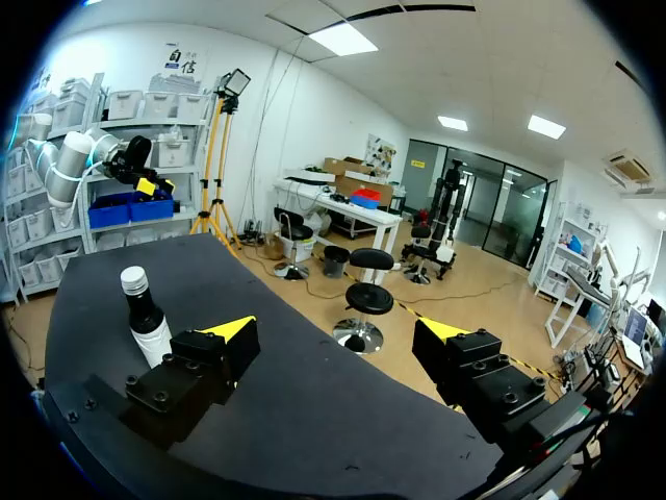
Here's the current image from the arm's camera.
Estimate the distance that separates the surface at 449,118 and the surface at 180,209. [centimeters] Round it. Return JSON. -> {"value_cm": 415}
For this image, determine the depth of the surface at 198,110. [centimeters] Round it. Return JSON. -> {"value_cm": 127}
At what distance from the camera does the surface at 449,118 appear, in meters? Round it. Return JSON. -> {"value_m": 3.01}
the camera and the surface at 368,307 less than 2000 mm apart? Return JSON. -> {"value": true}
